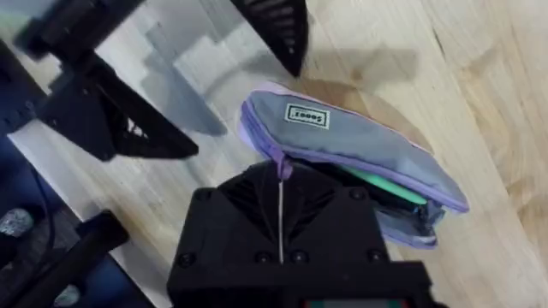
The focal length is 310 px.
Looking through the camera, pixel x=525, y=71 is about 31.5 centimetres away.
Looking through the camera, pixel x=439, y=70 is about 31.8 centimetres away.
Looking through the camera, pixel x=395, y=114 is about 33.2 centimetres away.
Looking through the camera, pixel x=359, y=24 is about 30.8 centimetres away.
